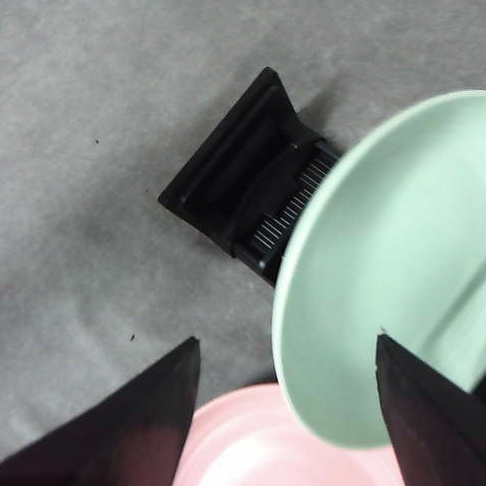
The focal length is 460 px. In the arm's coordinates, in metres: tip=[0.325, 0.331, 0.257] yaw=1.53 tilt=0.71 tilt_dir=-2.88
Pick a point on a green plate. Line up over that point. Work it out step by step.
Green plate: at (429, 254)
Spot straight below the gripper: (348, 368)
Offset right in the picture ≈ 0.048 m
Offset up in the picture ≈ 0.064 m
Picture right, in the arm's axes = (cos(yaw), sin(yaw)) = (cos(1.53), sin(1.53)) = (0.041, 0.999)
Picture up, in the arm's axes = (-sin(yaw), cos(yaw)) = (-0.999, 0.041)
Move = offset right · picture right + offset up · picture up = 0.048 · (0.041, 0.999) + 0.064 · (-0.999, 0.041) = (-0.062, 0.051) m
Goal = tip + move = (0.325, 0.331) + (-0.062, 0.051) = (0.263, 0.382) m
Length of the move = √((-0.062)² + 0.051²) = 0.080 m
Already lined up (within 0.02 m)? 0.080 ≥ 0.02, so no
